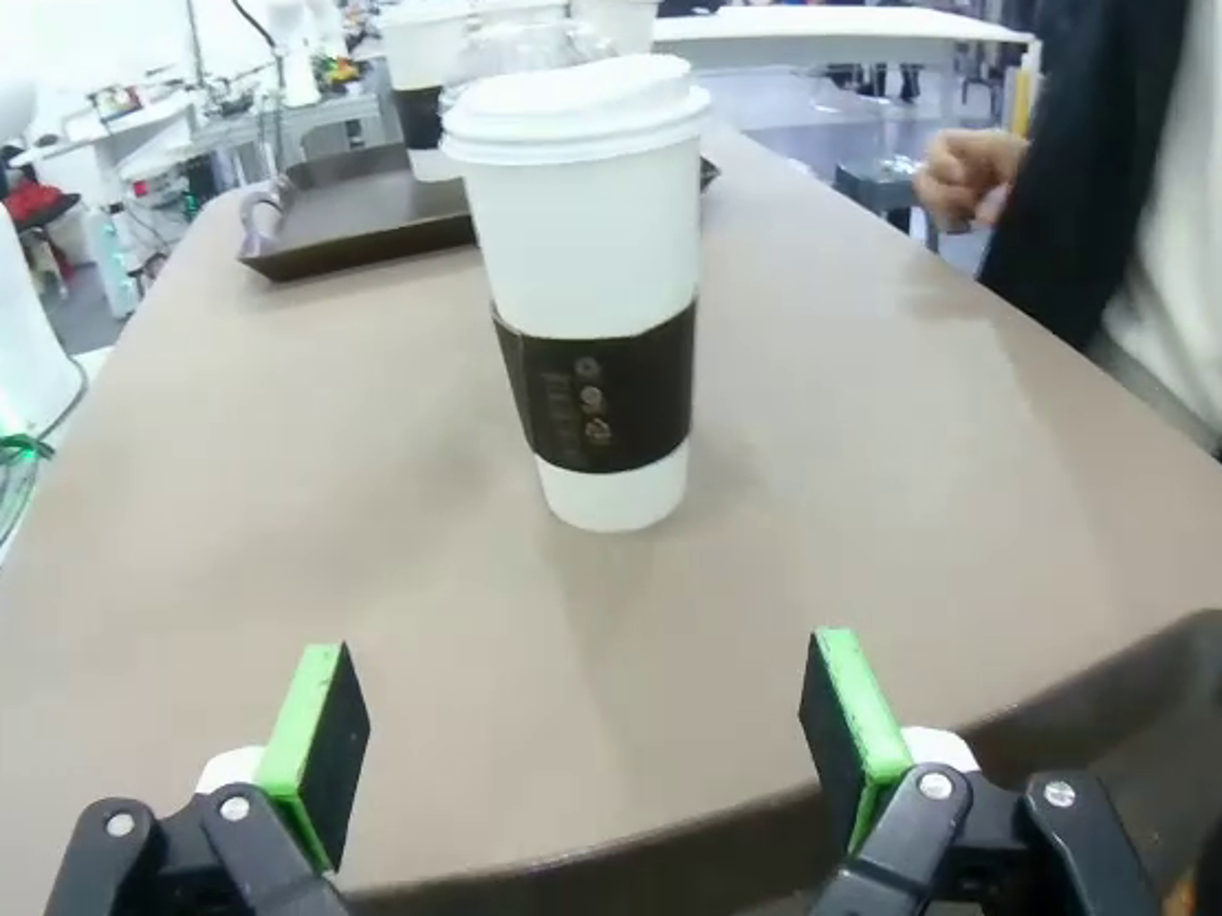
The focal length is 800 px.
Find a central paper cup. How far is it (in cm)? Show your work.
Pixel: (595, 300)
Opposite edges: (490, 287), (699, 295)
Size in pixels = sqrt((699 - 490)^2 + (295 - 287)^2) = 209 px
True size ≈ 7.2 cm
Depth = focal length * true size / size in pixels = 800 * 7.2 / 209 = 27.6 cm
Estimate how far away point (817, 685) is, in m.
0.117
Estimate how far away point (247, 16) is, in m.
1.929
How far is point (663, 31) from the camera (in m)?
1.787
